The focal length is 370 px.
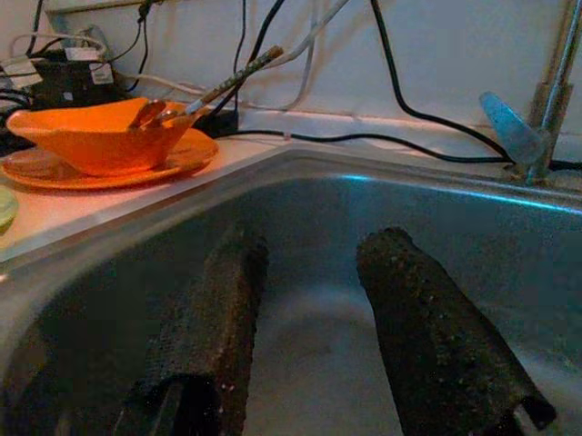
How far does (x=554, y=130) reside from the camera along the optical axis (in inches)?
12.51

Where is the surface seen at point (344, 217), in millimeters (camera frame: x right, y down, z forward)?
(58, 3, 390)

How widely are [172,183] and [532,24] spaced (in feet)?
1.211

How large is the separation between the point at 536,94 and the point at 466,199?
10.8 cm

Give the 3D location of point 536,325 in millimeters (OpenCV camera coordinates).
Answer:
(226, 101, 331)

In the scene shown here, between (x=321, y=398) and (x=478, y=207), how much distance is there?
0.737 feet

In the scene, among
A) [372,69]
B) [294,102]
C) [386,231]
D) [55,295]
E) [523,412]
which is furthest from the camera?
[294,102]

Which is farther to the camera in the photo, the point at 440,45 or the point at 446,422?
the point at 440,45

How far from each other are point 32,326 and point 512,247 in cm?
36.0

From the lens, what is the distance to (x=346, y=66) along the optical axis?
17.31 inches

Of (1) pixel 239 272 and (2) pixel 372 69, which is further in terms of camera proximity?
(2) pixel 372 69

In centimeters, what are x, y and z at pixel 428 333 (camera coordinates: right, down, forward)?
(2.5, 2.2, 6.6)

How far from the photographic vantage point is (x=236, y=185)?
361mm

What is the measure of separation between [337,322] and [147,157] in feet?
0.878

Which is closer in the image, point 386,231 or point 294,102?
point 386,231

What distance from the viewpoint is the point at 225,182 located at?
0.370 m

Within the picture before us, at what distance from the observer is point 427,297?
0.070 meters

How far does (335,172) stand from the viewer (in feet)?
1.283

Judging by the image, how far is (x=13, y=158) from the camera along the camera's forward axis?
0.397 meters

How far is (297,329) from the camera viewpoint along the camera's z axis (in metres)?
0.396

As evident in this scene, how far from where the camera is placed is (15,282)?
0.687 feet

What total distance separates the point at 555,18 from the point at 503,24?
0.039m

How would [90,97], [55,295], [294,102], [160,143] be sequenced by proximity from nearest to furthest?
[55,295], [160,143], [294,102], [90,97]
